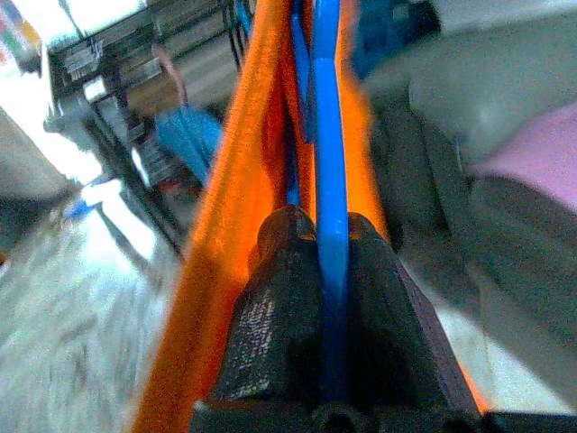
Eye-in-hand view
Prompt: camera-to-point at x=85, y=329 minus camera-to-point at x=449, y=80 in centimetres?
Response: 71.7 cm

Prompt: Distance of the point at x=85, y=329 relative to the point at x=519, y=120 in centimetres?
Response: 152.3 cm

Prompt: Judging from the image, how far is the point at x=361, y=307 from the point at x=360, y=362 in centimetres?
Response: 0.9 cm

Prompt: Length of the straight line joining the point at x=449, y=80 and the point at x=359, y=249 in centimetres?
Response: 71.4 cm

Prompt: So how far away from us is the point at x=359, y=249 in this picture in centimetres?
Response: 7.2 cm

